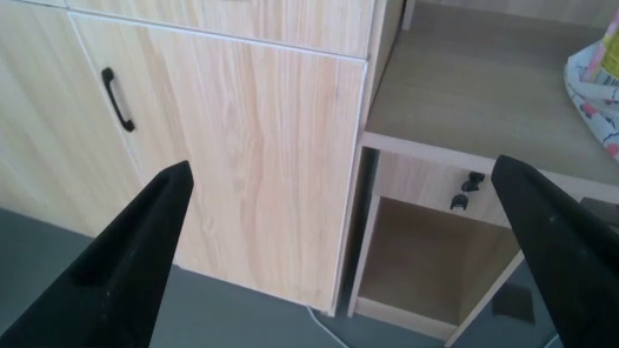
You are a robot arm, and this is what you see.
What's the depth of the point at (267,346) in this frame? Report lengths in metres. ~0.986 metres
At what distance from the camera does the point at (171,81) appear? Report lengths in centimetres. ~58.4 centimetres
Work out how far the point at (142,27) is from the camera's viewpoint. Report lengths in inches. ~20.8 inches
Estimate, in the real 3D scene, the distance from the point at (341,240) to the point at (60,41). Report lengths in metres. ~0.576 metres
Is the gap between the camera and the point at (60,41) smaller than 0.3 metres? No
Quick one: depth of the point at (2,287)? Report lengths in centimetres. ~109.7 centimetres
